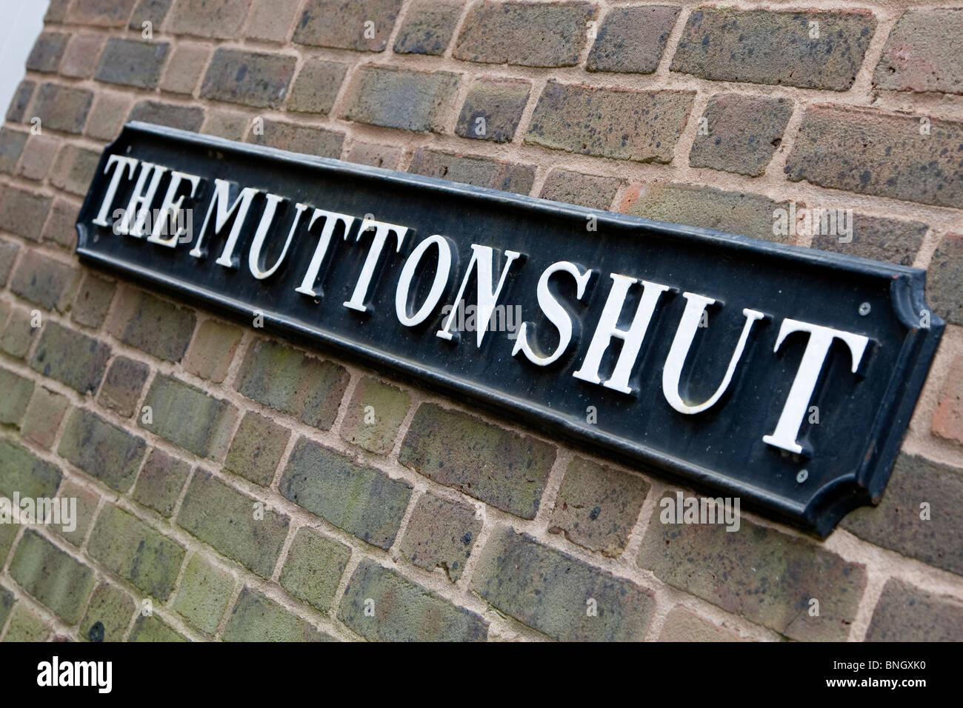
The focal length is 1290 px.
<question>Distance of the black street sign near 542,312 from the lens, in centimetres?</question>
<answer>122.8 cm</answer>
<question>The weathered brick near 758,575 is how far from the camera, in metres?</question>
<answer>1.106 m</answer>
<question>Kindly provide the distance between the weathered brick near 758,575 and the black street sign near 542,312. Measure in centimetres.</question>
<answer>31.6 cm</answer>
